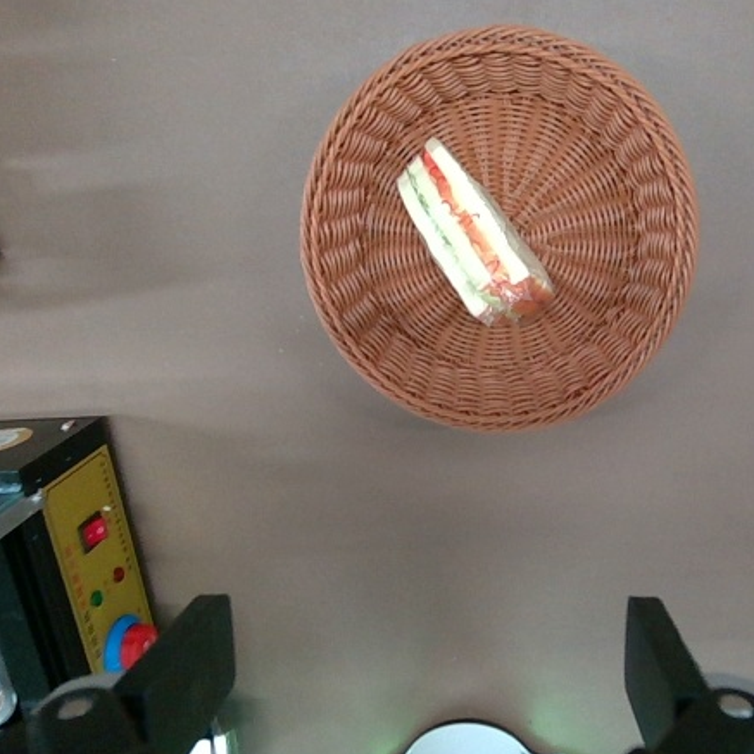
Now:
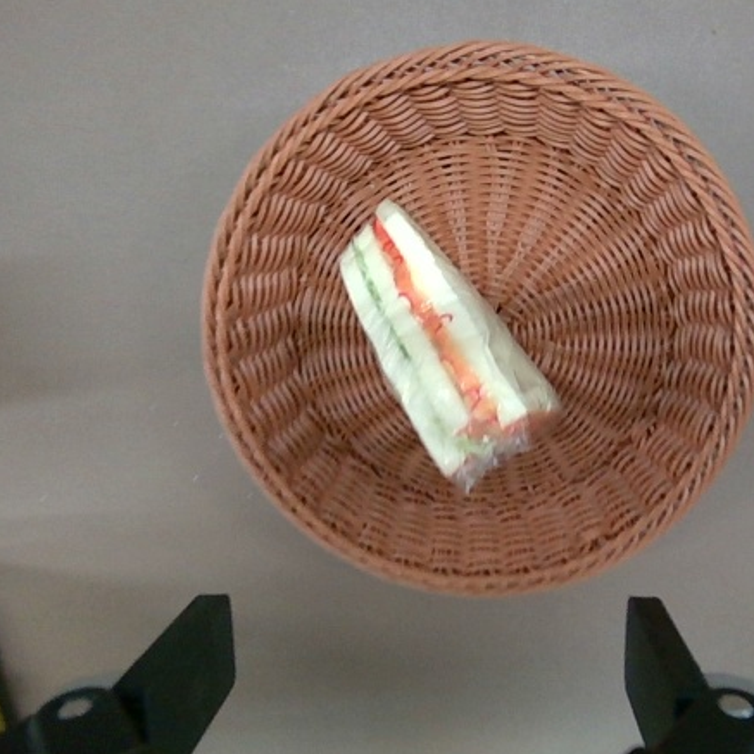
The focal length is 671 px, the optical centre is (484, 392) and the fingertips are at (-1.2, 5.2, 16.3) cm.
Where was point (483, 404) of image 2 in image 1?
[500, 269]
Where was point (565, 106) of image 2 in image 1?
[559, 71]
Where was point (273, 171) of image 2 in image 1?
[356, 114]
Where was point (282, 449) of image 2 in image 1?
[352, 321]
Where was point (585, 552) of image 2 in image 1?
[570, 399]
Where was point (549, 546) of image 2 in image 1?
[544, 396]
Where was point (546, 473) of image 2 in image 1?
[542, 346]
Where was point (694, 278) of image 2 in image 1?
[651, 199]
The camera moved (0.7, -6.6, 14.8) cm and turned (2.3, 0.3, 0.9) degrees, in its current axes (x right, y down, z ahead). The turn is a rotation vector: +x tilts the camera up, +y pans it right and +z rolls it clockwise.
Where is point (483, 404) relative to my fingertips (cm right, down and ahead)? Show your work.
Match in image 1: (500, 269)
Lens distortion: small
Corrected for the turn = (500, 269) rotated by (-2.3, -0.3, -0.9) degrees = (495, 296)
Disparity in y = 296 - 404 = -108 px
Pixels from centre = 296 - 392 = -96 px
Depth = (focal length × move down - pixels from centre × move ahead) / disparity = (671 × (-6.6) - (-96) × 14.8) / (-108) = (-4428.6 - (-1420.8)) / (-108) = -3007.8 / (-108) = 27.9 cm
Right of the camera = (x - centre x) × depth / focal length = (483 - 484) × 27.9 / 671 = 0.0 cm
Down from the camera = (y - centre y) × depth / focal length = (404 - 392) × 27.9 / 671 = 0.5 cm
Offset = (right, down, depth) - fingertips = (0.0, 0.5, 27.9) - (-1.2, 5.2, 16.3) = (1.2, -4.7, 11.6) cm
Between the fingers? no
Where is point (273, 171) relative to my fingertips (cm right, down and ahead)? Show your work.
Match in image 1: (356, 114)
Lens distortion: small
Corrected for the turn = (356, 114) rotated by (-2.3, -0.3, -0.9) degrees = (350, 147)
Disparity in x = 350 - 273 = 77 px
Pixels from centre = 350 - 484 = -134 px
Depth = (focal length × move right - pixels from centre × move ahead) / disparity = (671 × 0.7 - (-134) × 14.8) / 77 = (469.7 - (-1983.2)) / 77 = 2452.9 / 77 = 31.9 cm
Right of the camera = (x - centre x) × depth / focal length = (273 - 484) × 31.9 / 671 = -10.0 cm
Down from the camera = (y - centre y) × depth / focal length = (171 - 392) × 31.9 / 671 = -10.5 cm
Offset = (right, down, depth) - fingertips = (-10.0, -10.5, 31.9) - (-1.2, 5.2, 16.3) = (-8.8, -15.7, 15.6) cm
Between the fingers? no
